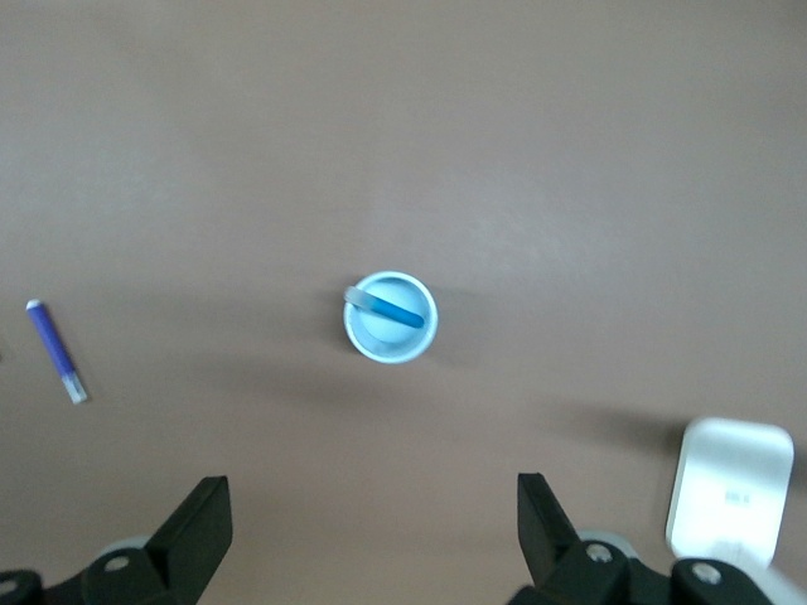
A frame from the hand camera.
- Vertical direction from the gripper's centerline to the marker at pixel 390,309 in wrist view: Up.
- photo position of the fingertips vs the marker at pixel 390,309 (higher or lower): Lower.
